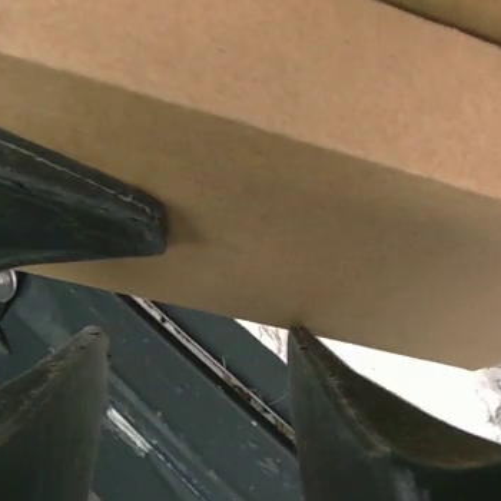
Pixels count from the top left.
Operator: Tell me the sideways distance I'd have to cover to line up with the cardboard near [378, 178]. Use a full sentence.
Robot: Measured left/right from the fingertips, the cardboard near [378, 178] sits 2.8 centimetres right.
